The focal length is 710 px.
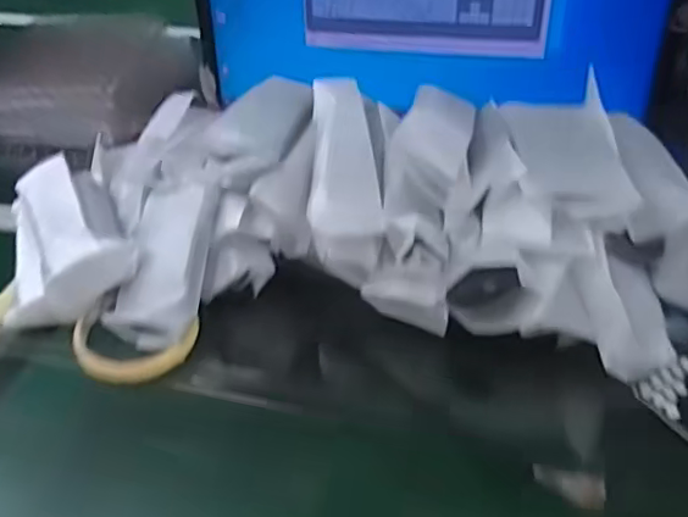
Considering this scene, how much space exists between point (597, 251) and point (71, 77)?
0.719m

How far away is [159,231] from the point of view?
1.731 ft

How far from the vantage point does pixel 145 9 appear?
1.667 metres

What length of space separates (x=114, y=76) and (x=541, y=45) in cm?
53.2

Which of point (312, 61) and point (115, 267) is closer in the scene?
point (115, 267)

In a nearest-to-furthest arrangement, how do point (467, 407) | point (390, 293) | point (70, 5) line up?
1. point (390, 293)
2. point (467, 407)
3. point (70, 5)

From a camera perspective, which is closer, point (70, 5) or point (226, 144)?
point (226, 144)

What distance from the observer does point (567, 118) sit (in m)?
0.505

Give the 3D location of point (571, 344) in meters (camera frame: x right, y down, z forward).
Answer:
(0.156, 0.059, 0.483)

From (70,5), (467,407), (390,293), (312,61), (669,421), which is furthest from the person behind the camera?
(70,5)

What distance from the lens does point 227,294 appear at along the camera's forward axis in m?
0.533

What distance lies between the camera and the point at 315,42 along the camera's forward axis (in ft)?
2.532

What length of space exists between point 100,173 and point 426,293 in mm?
300

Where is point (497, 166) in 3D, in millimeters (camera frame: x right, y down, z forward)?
(101, -61, 465)

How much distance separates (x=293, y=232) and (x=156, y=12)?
1346 mm

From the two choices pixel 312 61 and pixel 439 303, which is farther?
pixel 312 61

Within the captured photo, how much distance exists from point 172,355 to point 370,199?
17.5 centimetres

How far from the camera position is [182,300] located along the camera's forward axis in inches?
19.59

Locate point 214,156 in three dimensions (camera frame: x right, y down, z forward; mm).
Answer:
(-97, -76, 527)

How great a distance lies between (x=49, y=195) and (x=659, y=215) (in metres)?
0.445

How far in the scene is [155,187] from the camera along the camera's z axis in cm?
55.4

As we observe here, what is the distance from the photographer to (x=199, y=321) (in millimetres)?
511

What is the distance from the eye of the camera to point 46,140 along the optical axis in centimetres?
89.1
